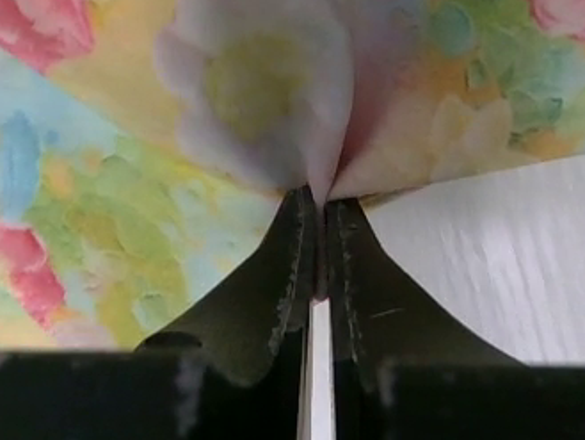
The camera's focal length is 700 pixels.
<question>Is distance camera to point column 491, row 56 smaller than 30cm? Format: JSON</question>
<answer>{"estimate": true}</answer>
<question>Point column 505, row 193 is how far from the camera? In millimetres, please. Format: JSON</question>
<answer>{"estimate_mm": 152}</answer>
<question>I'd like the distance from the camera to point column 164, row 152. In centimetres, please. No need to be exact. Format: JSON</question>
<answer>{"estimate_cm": 16}</answer>
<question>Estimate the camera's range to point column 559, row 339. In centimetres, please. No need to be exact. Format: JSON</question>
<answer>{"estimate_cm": 16}</answer>
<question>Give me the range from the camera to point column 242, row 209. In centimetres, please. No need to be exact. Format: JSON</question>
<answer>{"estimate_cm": 16}</answer>
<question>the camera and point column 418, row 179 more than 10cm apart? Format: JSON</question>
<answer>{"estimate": true}</answer>
